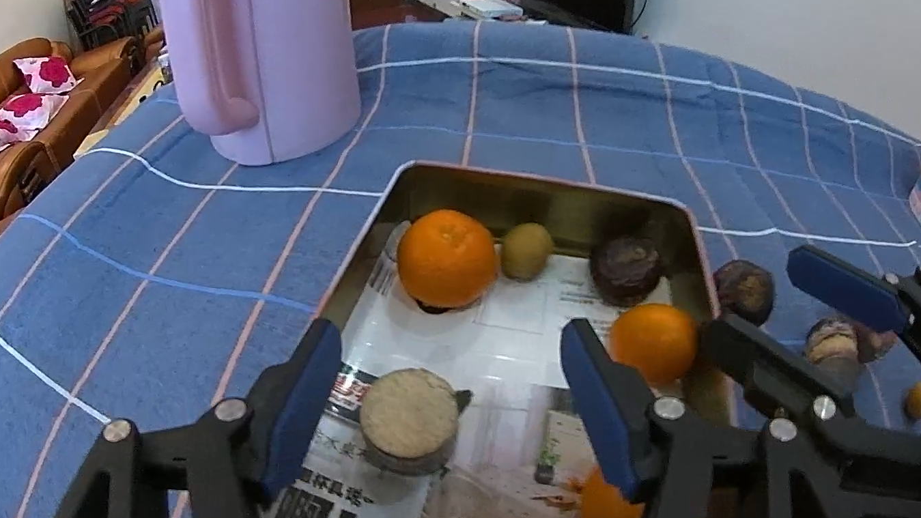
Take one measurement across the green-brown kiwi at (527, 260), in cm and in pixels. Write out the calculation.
Physical size ≈ 2.9 cm
Endpoints: (527, 223), (527, 281)
Apparent size = 281 - 223 = 58 px
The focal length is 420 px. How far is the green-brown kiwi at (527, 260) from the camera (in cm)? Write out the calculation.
Distance from the camera = focal length · physical size / apparent size = 420 · 2.9 / 58 = 21.0 cm
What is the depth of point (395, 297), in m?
0.197
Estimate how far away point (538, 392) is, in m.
0.162
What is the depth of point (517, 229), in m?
0.206
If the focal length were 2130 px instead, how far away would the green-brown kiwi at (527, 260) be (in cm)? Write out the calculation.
Distance from the camera = focal length · physical size / apparent size = 2130 · 2.9 / 58 = 106.5 cm
